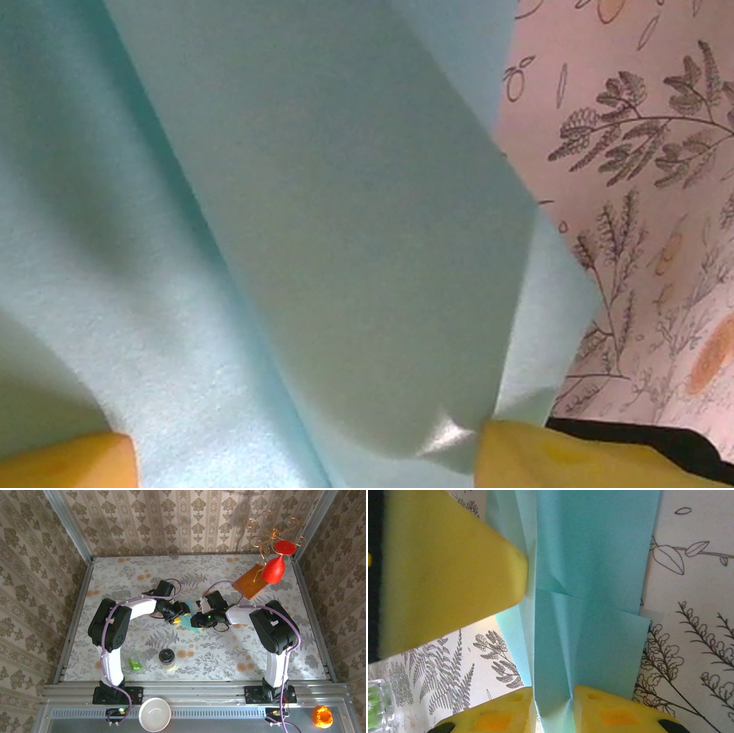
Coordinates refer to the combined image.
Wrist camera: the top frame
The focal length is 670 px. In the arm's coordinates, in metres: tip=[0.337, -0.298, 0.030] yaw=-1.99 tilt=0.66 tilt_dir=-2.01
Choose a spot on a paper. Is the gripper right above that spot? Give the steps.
Paper: at (249, 147)
Where the gripper would land: (244, 402)
Gap right in the picture ≈ -0.001 m
Gap up in the picture ≈ 0.044 m
Picture right, in the arm's axes = (cos(yaw), sin(yaw)) = (cos(-1.99), sin(-1.99)) = (-0.407, -0.913)
Picture up, in the arm's axes = (-sin(yaw), cos(yaw)) = (0.913, -0.407)
Move = gap right · picture right + gap up · picture up = -0.001 · (-0.407, -0.913) + 0.044 · (0.913, -0.407) = (0.041, -0.017) m
New position = tip + move = (0.337, -0.298) + (0.041, -0.017) = (0.378, -0.315) m
Distance to move = √(0.041² + (-0.017)²) = 0.044 m
Lined up (within 0.02 m)? 0.044 ≥ 0.02, so no
